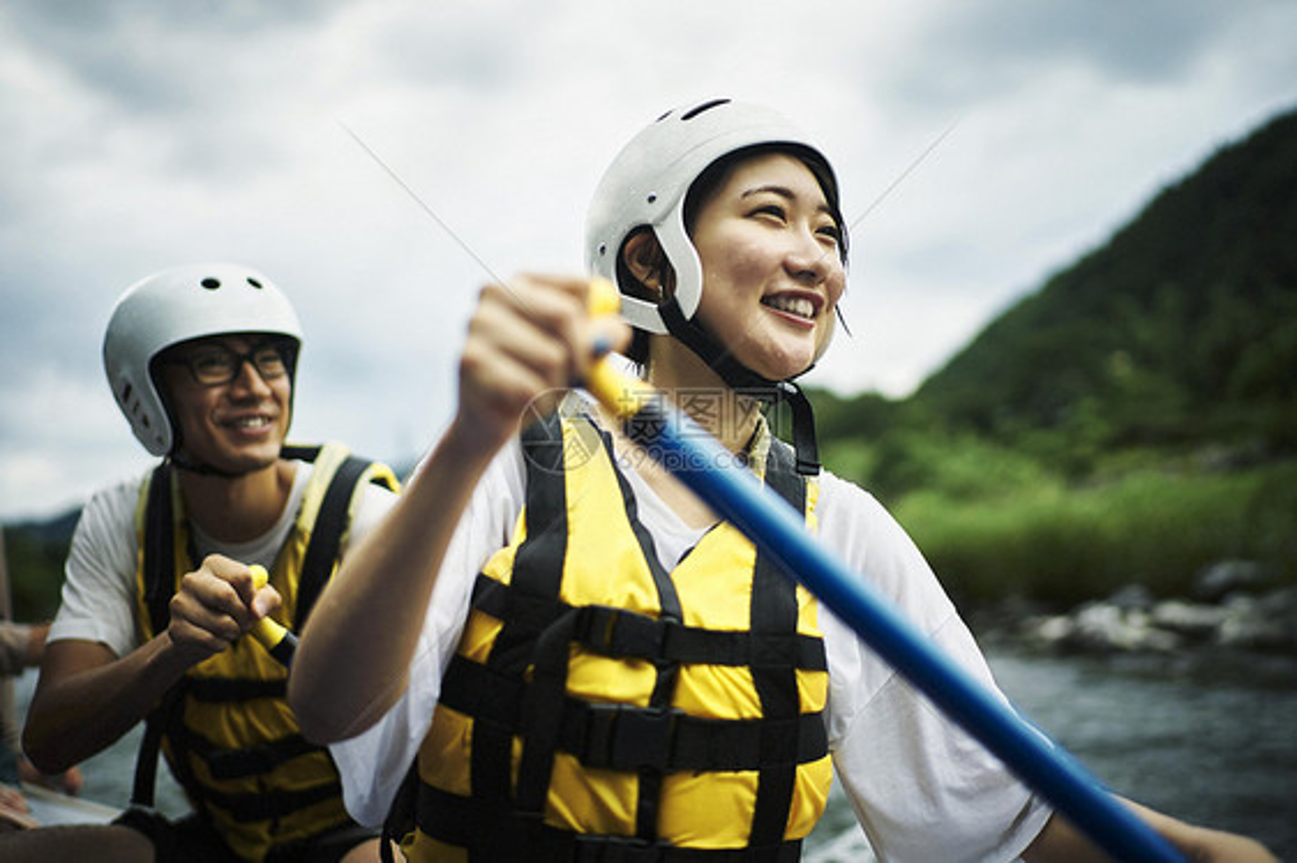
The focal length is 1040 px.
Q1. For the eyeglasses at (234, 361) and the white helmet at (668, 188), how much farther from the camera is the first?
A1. 0.35 metres

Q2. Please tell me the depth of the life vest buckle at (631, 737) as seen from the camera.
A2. 0.77 metres

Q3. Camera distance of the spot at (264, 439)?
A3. 1.24 metres

